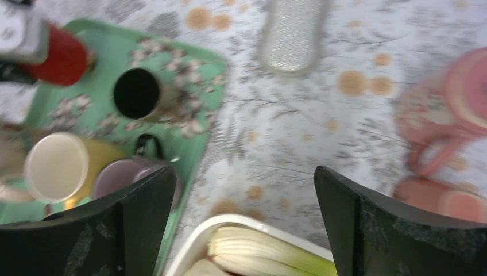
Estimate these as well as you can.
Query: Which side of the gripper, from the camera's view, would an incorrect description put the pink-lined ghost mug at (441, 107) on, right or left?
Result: Left.
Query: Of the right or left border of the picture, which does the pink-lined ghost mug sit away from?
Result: Left.
